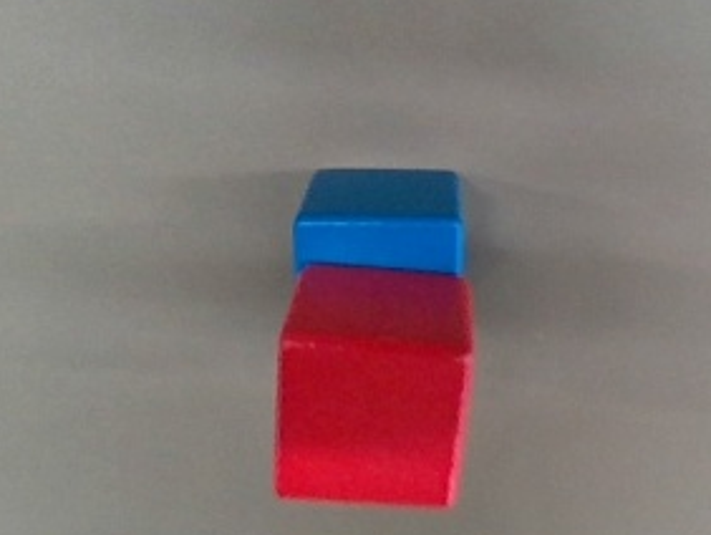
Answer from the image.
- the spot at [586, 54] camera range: 31.0 cm
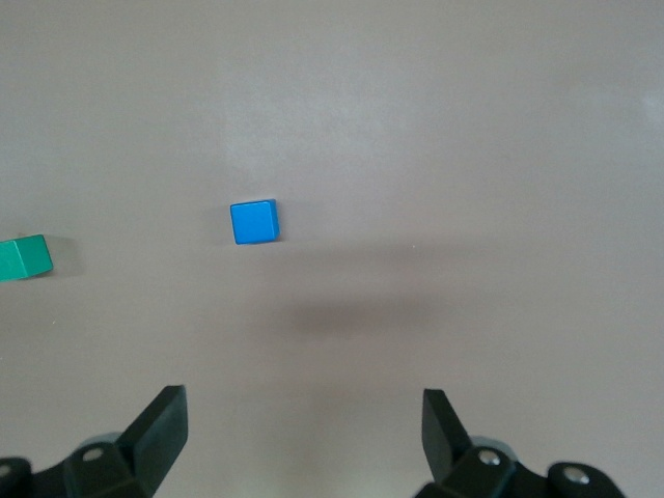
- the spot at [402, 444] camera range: 60.1 cm
